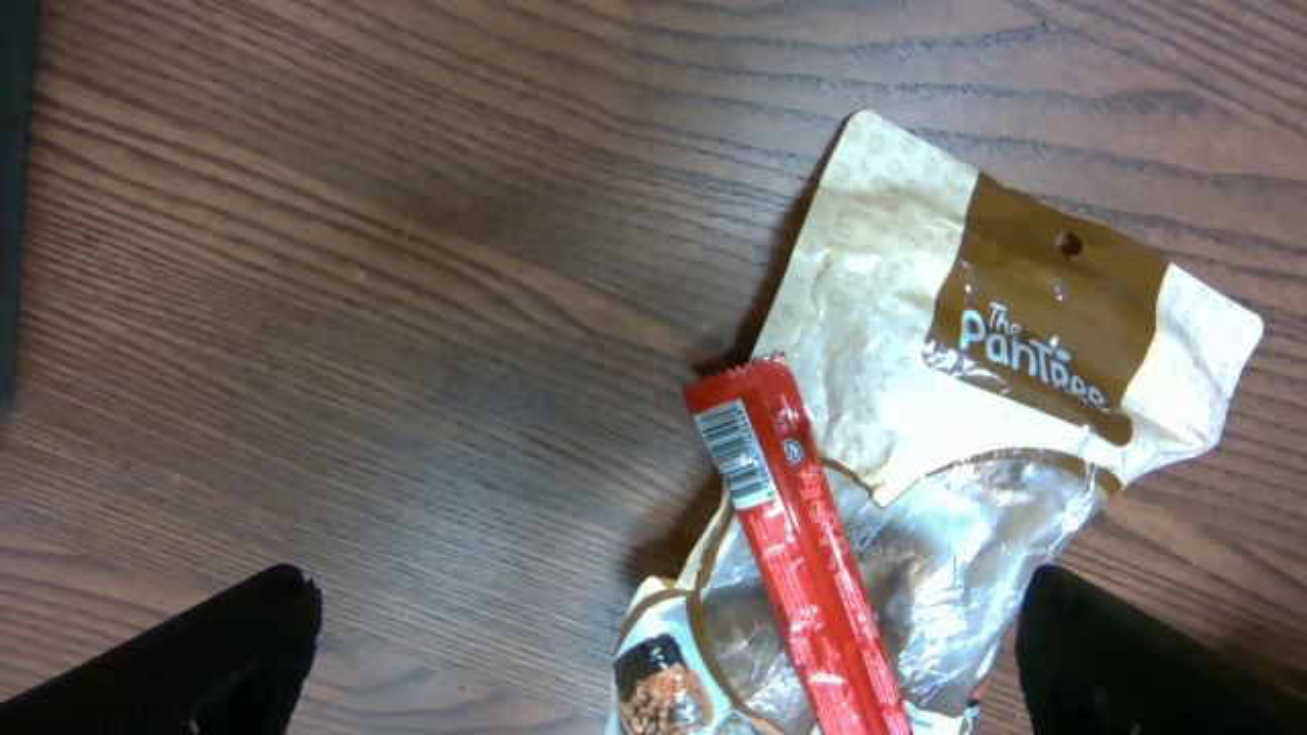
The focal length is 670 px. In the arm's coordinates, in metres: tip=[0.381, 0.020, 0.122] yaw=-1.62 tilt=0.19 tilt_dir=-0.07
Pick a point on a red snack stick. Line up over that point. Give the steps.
Red snack stick: at (746, 405)
Going straight down, the gripper lands at: (650, 369)
Error right in the image ~ 0.028 m
Error up in the image ~ -0.005 m
Image right, in the arm's axes = (cos(yaw), sin(yaw)) = (cos(-1.62), sin(-1.62)) = (-0.049, -0.999)
Image up, in the arm's axes = (-sin(yaw), cos(yaw)) = (0.999, -0.049)
Move = error right * image right + error up * image up = 0.028 * (-0.049, -0.999) + (-0.005) * (0.999, -0.049) = (-0.006, -0.028) m
Goal = tip + move = (0.381, 0.020) + (-0.006, -0.028) = (0.375, -0.008) m
Distance to move = sqrt((-0.006)**2 + (-0.028)**2) = 0.029 m
Lined up before the move (within 0.02 m)? 0.029 >= 0.02, so no
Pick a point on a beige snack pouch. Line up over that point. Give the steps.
Beige snack pouch: at (1018, 358)
Going straight down, the gripper lands at: (650, 369)
Error right in the image ~ 0.108 m
Error up in the image ~ 0.012 m
Image right, in the arm's axes = (cos(yaw), sin(yaw)) = (cos(-1.62), sin(-1.62)) = (-0.049, -0.999)
Image up, in the arm's axes = (-sin(yaw), cos(yaw)) = (0.999, -0.049)
Move = error right * image right + error up * image up = 0.108 * (-0.049, -0.999) + 0.012 * (0.999, -0.049) = (0.007, -0.108) m
Goal = tip + move = (0.381, 0.020) + (0.007, -0.108) = (0.388, -0.088) m
Distance to move = sqrt(0.007**2 + (-0.108)**2) = 0.108 m
Lined up before the move (within 0.02 m)? 0.108 >= 0.02, so no
